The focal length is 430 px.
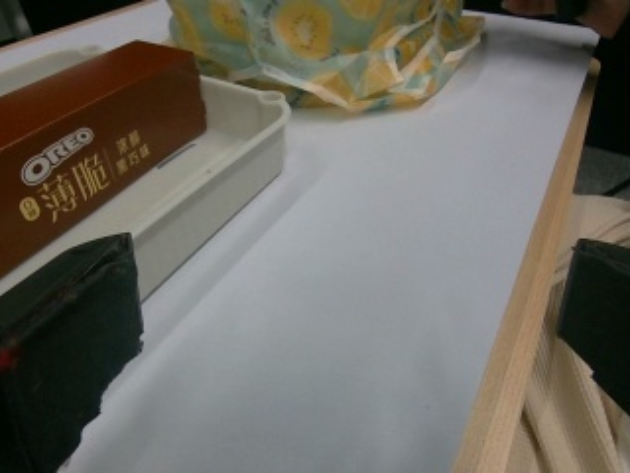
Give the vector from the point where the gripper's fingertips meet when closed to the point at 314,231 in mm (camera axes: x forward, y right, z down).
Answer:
(117, -9, -10)

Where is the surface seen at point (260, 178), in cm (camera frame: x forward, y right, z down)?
(24.5, -3.1, -3.3)

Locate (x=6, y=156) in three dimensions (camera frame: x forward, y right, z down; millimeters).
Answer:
(187, -137, -36)

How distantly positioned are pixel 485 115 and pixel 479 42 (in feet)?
0.522

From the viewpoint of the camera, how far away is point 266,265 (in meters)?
0.213

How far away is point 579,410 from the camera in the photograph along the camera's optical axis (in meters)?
0.198

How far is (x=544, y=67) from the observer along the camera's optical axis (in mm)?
391

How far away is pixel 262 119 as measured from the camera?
267 millimetres

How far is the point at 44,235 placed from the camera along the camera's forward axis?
0.214m

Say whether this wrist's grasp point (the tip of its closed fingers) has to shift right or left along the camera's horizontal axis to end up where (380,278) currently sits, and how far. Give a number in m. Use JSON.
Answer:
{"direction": "right", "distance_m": 0.024}

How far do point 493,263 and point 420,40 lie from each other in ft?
0.785

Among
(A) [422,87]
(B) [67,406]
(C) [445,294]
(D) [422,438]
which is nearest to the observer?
(B) [67,406]

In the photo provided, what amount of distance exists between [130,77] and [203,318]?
0.143 m

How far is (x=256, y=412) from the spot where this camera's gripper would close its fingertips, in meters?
0.080

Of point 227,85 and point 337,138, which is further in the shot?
point 337,138

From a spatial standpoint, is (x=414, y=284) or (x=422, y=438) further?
(x=414, y=284)

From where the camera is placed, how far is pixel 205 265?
0.213 m

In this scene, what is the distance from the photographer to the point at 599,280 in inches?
3.09

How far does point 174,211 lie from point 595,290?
6.39 inches

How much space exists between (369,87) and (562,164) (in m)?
0.143

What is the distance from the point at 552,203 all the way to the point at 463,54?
0.626 ft

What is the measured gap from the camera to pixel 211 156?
0.277 m

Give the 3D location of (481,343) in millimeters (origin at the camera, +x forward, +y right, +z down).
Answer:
(182, 70, 46)

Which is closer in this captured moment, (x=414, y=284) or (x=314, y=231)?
(x=414, y=284)

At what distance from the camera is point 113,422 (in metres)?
0.156

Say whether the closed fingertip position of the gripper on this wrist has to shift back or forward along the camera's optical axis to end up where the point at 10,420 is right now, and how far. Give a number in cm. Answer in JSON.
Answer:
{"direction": "back", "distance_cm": 5.9}

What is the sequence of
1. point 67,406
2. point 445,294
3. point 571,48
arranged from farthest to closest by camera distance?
point 571,48 > point 445,294 > point 67,406
